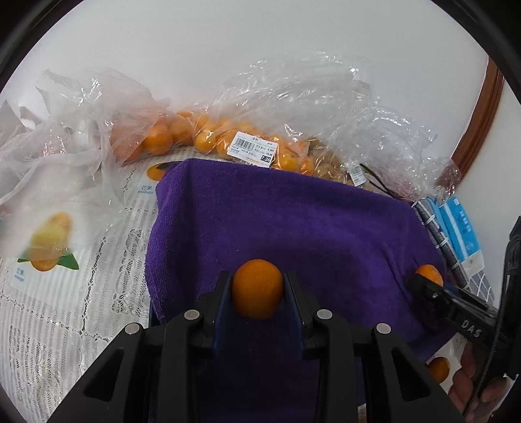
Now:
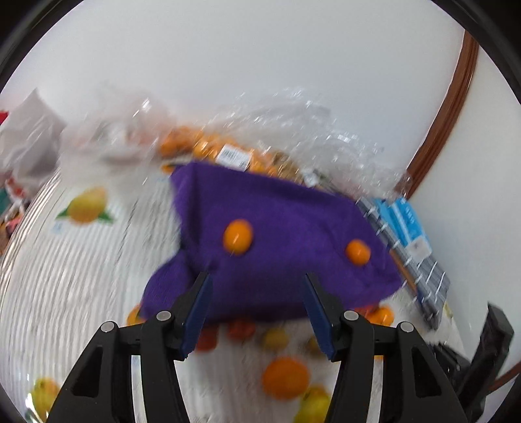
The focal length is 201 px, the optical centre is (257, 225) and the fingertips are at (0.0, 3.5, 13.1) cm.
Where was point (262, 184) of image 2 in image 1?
[293, 185]
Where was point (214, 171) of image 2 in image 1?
[221, 171]
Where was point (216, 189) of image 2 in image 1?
[221, 200]
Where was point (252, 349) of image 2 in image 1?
out of view
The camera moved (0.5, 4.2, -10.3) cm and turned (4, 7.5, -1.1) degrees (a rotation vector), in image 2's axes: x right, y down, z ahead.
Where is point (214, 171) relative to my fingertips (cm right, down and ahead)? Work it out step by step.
Match in image 1: (221, 171)
Lens distortion: small
Corrected for the turn = (221, 171) rotated by (-4, -7.5, 1.1) degrees = (195, 183)
Parallax in x = 195 - 214 = -19 px
Pixels from centre = 195 - 257 = -62 px
Depth = (focal length · move right - pixels from centre · move ahead) / parallax = (201 · 0.5 - (-62) · (-10.3)) / (-19) = (100.5 - 638.6) / (-19) = -538.1 / (-19) = 28.3 cm
Right of the camera ≈ -6.3 cm
Down from the camera ≈ -7.9 cm
Offset = (right, down, depth) - fingertips = (-6.3, -7.9, 28.3) - (0.0, 3.5, 13.1) = (-6.3, -11.4, 15.2) cm
Between the fingers? no
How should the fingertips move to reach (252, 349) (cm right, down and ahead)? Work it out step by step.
Match in image 1: out of view, so can't triangulate
Estimated depth ≈ 15.8 cm
Right of the camera ≈ -0.4 cm
Down from the camera ≈ 11.4 cm
Offset = (right, down, depth) - fingertips = (-0.4, 11.4, 15.8) - (0.0, 3.5, 13.1) = (-0.4, 7.9, 2.7) cm
Between the fingers? no
